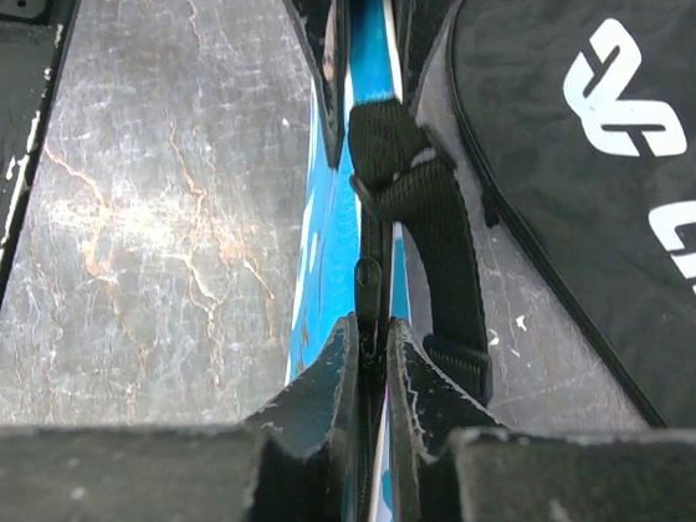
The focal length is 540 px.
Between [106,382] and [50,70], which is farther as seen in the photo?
[50,70]

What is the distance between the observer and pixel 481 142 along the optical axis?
1.288 ft

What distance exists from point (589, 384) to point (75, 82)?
0.43 metres

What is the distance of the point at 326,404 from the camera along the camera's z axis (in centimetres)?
8.6

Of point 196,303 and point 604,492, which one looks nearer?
point 604,492

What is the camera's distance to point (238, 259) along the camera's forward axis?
37.6 cm

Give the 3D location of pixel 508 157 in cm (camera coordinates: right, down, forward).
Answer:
(11.9, -7.6, 38.9)

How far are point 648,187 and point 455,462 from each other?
409 mm

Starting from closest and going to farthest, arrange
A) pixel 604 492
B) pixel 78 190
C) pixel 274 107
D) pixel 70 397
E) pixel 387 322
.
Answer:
pixel 604 492, pixel 387 322, pixel 70 397, pixel 78 190, pixel 274 107

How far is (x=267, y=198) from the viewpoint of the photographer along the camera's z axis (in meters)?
0.39

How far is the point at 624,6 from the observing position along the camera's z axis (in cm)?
39.4

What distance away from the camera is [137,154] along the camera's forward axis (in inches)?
15.21

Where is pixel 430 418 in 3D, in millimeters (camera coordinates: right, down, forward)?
(12, 24, 79)

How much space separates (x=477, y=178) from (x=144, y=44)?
0.27 meters

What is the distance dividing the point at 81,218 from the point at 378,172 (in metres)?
0.30

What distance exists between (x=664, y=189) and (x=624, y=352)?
0.399 ft

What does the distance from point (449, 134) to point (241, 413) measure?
25.2 centimetres

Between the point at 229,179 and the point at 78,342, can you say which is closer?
the point at 78,342

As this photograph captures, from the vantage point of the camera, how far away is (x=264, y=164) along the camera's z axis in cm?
39.3

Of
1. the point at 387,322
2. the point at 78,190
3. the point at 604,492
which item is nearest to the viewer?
the point at 604,492

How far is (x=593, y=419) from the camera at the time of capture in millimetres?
373

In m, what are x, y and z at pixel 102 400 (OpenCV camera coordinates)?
(-0.155, 0.089, 0.349)

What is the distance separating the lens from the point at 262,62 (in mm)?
410
